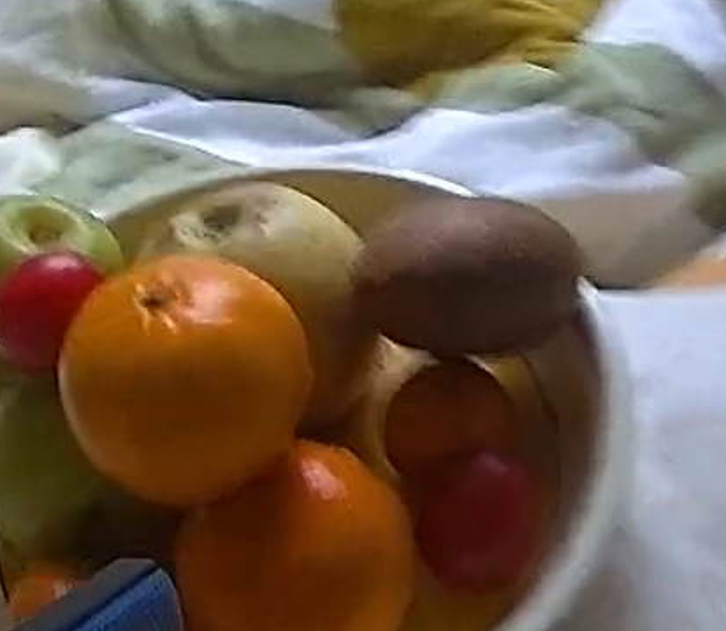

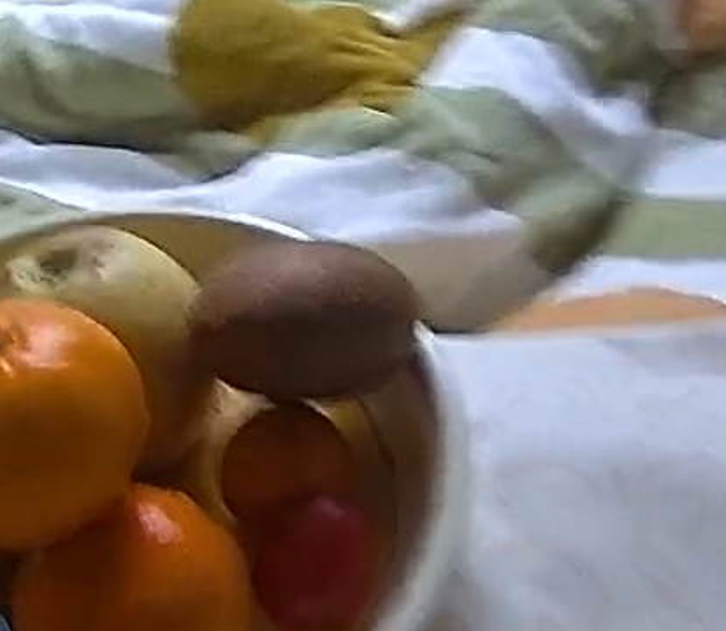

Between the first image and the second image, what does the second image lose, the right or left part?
left
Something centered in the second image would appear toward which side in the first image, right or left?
right
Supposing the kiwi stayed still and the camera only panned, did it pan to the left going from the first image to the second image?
no
